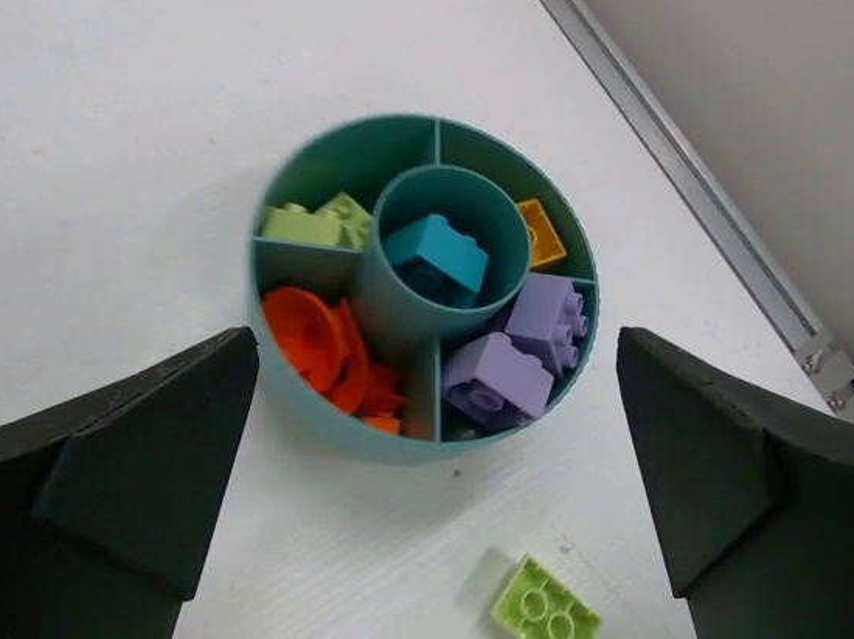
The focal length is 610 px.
Seen in this image, does the gripper lie right or left of the pale green lego @ (536, 607)? Answer in JSON.
Answer:
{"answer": "left"}
So in this shot, is the lime green brick @ (288, 224) right or left of the pale green lego @ (536, 607)? Answer in JSON.
Answer:
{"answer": "left"}
Is a 2 inches forward movement of the gripper going to overshoot the lime green brick @ (288, 224) with the fingertips? Answer in JSON.
Answer:
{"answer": false}
